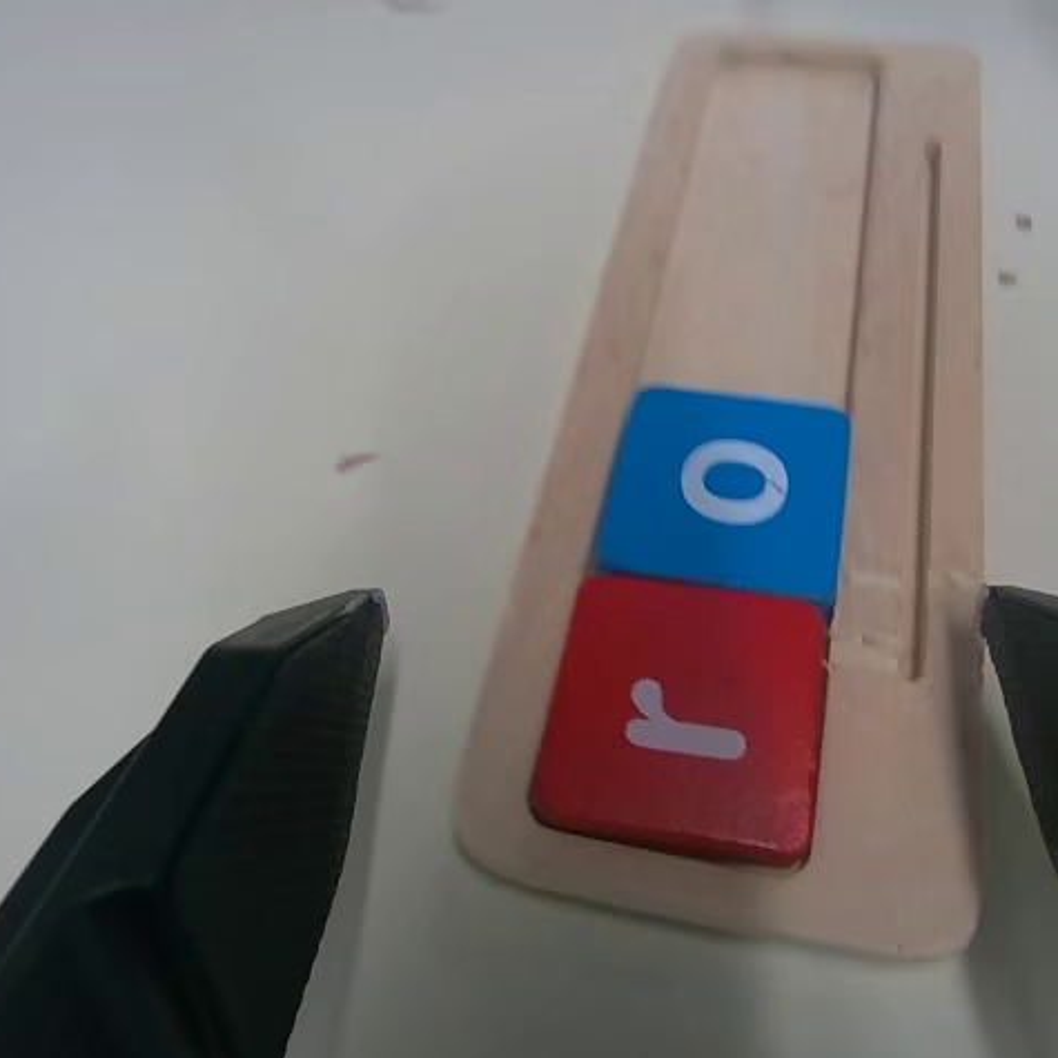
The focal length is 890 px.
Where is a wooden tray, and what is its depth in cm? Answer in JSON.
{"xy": [885, 446], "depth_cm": 12.6}
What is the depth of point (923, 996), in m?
0.093
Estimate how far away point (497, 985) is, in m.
0.096
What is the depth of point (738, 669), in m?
0.103
